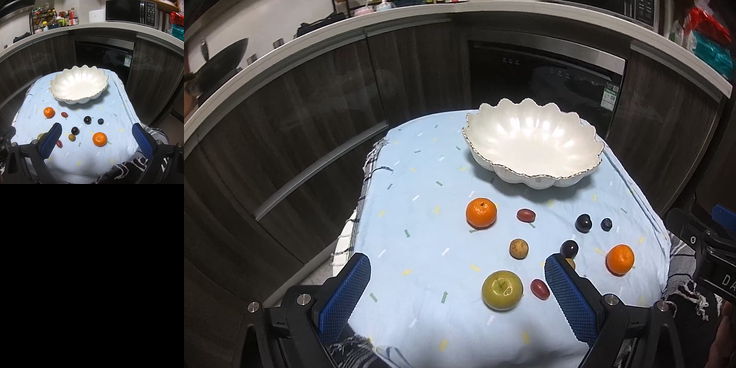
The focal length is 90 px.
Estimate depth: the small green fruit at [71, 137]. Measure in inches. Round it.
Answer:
roughly 10 in
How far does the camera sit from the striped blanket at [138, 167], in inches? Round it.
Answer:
roughly 5 in
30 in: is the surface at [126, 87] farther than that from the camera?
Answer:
no
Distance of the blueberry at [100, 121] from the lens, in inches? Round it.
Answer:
roughly 11 in
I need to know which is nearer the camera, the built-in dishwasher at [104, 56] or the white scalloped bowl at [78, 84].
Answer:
the white scalloped bowl
